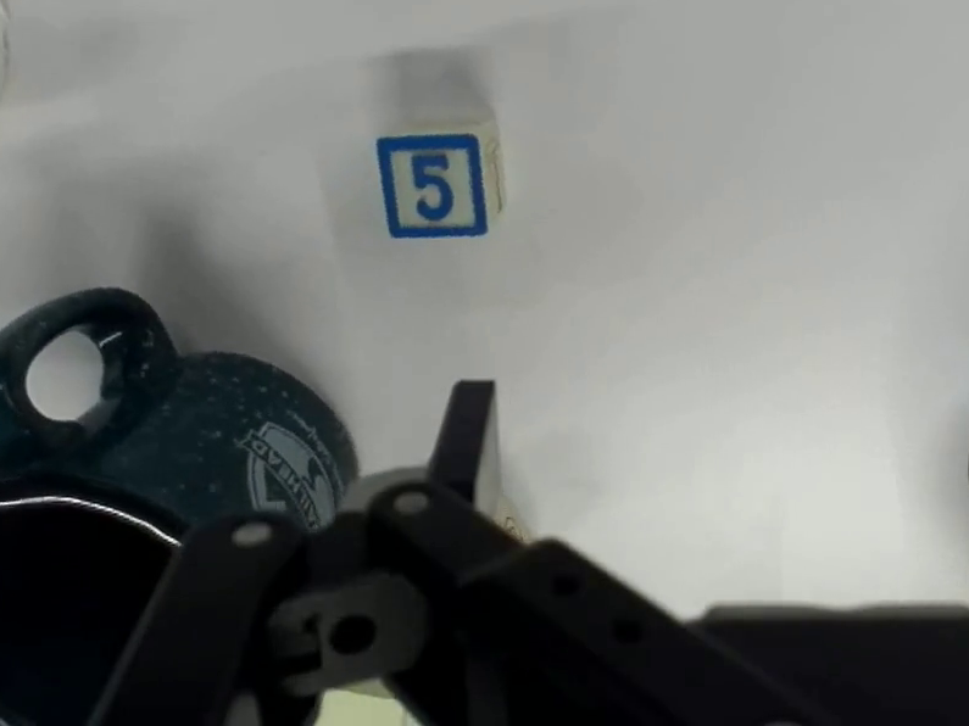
If this photo is mirrored horizontally, which side of the cream-and-blue cubic block at pixel (440, 169) will the mug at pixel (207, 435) be on, right or left?
Right

Should I tell a person facing the camera to turn to their right from the mug to find the cream-and-blue cubic block at pixel (440, 169)?
No

Ranking the objects by how close they appear to the image's bottom edge, closest first, does the mug rank above the cream-and-blue cubic block at pixel (440, 169)?
Yes

